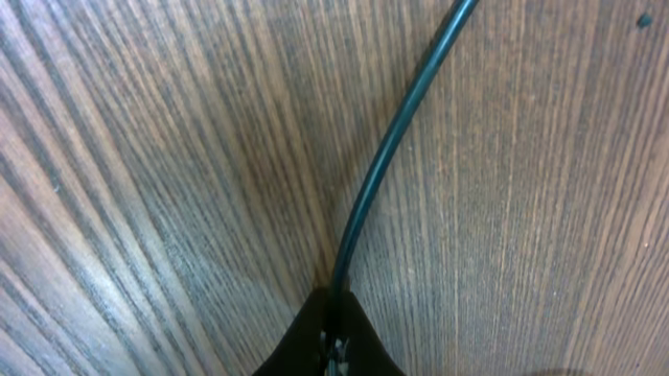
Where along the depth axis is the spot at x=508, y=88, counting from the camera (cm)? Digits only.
7.8
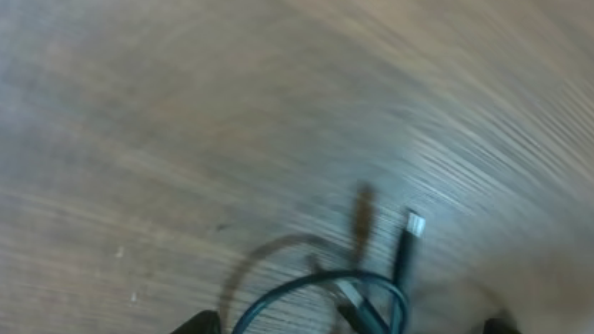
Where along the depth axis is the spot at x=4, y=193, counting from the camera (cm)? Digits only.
12.9
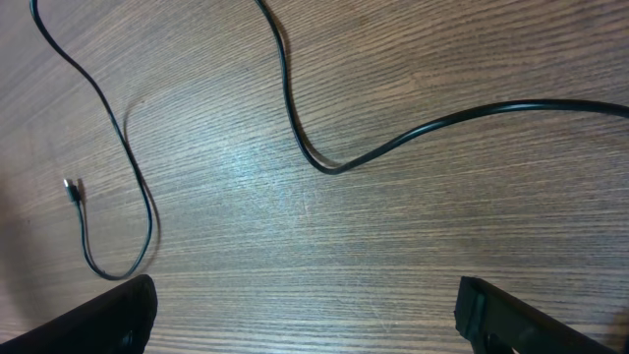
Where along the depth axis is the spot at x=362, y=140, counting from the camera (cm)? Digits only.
18.3
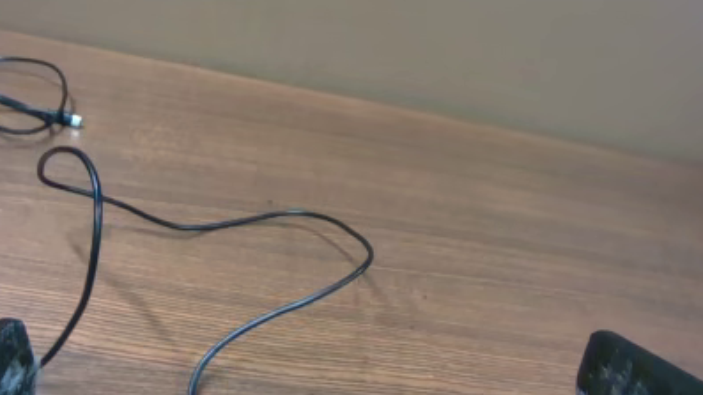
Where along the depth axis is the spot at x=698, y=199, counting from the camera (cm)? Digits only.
63.3
